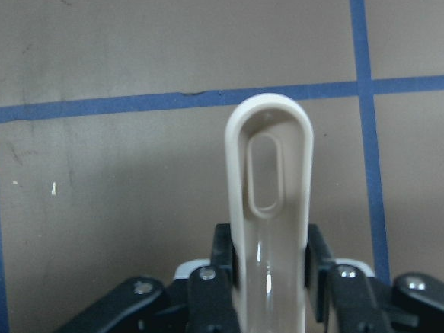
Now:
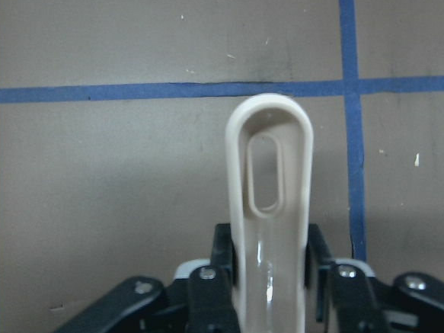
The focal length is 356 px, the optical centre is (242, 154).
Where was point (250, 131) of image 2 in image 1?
moved
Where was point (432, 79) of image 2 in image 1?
[66, 104]
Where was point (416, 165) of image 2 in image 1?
[53, 194]
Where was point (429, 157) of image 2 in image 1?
[66, 185]
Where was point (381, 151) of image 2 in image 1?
[14, 182]
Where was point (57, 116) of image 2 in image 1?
out of view
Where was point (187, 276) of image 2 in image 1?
on the gripper
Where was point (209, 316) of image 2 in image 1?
on the gripper
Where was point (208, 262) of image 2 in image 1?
on the gripper
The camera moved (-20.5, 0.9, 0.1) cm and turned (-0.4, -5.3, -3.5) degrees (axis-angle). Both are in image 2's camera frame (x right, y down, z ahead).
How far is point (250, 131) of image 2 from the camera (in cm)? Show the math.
Same point in image 1: it moved, so can't triangulate
Estimated depth: about 14.4 cm
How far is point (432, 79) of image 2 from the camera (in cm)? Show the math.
Same point in image 1: (66, 104)
Lens distortion: small
Corrected for the turn = (66, 104) rotated by (0.4, 5.3, 3.5) degrees = (108, 94)
Parallax in x = 108 - 432 = -324 px
Pixels from centre = 108 - 242 = -134 px
Depth = (focal length * move right - pixels from centre * move ahead) / parallax = (356 * (-20.5) - (-134) * 0.1) / (-324) = (-7298 - (-13.4)) / (-324) = -7284.6 / (-324) = 22.5 cm
